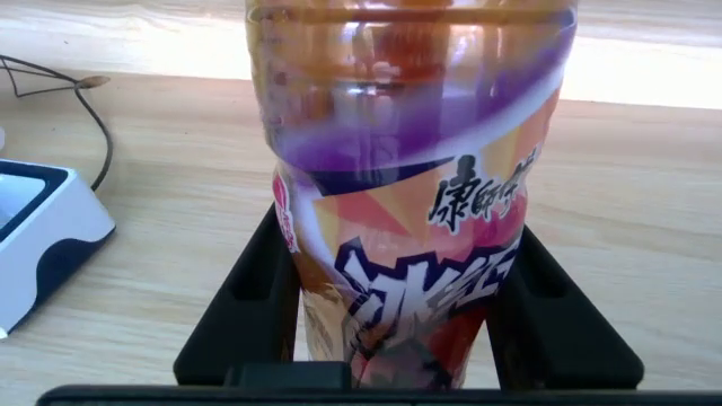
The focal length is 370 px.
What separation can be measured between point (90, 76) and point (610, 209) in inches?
29.31

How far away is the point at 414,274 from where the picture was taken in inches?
3.06

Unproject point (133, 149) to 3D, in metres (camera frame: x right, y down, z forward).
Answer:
(-0.268, -0.063, 0.438)

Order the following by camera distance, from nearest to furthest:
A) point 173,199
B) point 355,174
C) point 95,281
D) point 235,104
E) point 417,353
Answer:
1. point 355,174
2. point 417,353
3. point 95,281
4. point 173,199
5. point 235,104

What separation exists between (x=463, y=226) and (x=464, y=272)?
1.3cm

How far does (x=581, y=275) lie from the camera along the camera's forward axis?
286 millimetres

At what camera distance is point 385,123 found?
63mm

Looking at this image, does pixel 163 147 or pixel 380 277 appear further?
pixel 163 147

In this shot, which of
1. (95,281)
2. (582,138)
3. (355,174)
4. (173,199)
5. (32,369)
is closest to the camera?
(355,174)

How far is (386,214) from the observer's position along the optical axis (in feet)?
0.237

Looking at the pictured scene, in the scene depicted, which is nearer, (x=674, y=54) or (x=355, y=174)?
(x=355, y=174)

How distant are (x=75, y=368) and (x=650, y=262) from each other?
0.419m

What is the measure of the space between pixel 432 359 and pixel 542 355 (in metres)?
0.031

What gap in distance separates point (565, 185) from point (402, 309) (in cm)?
34.9

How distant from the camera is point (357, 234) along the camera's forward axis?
0.075 metres

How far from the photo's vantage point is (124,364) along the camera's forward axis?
0.769 feet

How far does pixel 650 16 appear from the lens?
0.405m

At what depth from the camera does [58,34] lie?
0.572m

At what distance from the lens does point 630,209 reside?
0.341 meters

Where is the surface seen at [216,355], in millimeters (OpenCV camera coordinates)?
(-27, 28, 68)

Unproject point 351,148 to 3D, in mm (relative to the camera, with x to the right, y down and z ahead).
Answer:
(-2, -10, 66)

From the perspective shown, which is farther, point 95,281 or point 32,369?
point 95,281

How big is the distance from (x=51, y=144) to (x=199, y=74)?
0.713ft
